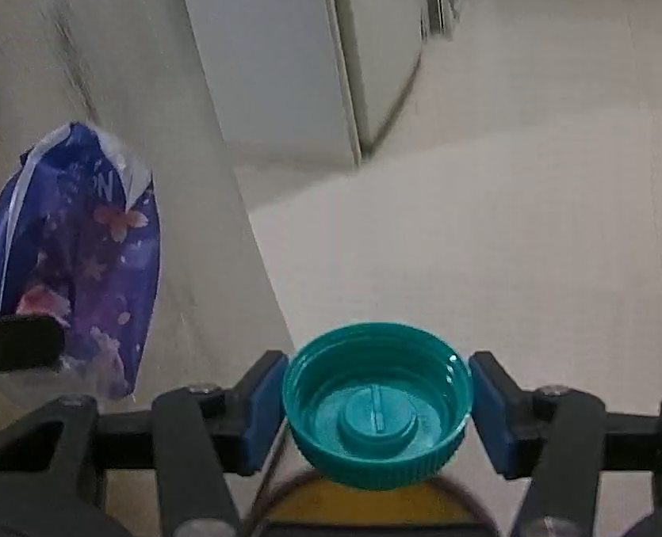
1. quick q: pixel x=278, y=272 farther from cam than the bottle cap at x=376, y=403? Return a boolean.
True
2. For pixel x=226, y=422 and pixel x=288, y=291, whose distance to the camera is larger? Reply in plain English.
pixel x=288, y=291
3. Work out how far pixel x=652, y=123 is from the camera's viewpoint. Reply in plain English.
I'd say 1245 mm.
